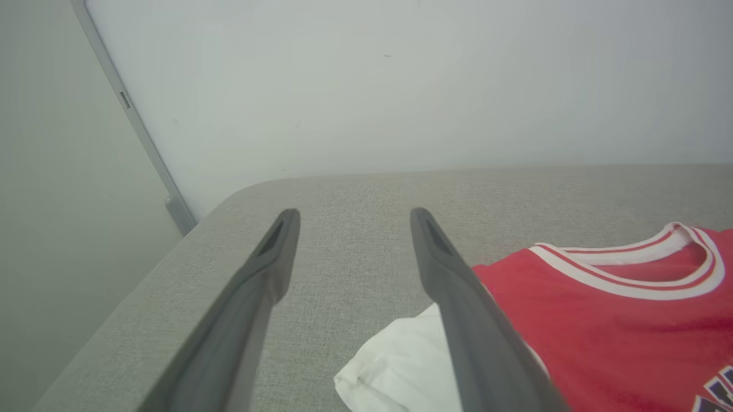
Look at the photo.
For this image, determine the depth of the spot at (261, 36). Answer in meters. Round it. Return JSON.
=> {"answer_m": 0.54}
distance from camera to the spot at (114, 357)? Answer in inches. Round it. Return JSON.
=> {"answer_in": 10}
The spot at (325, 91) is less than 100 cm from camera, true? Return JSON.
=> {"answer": true}
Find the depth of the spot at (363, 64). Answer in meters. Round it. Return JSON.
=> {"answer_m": 0.54}
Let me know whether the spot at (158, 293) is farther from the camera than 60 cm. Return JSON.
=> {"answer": false}
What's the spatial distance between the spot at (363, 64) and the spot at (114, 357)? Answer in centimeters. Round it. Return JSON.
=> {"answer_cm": 55}
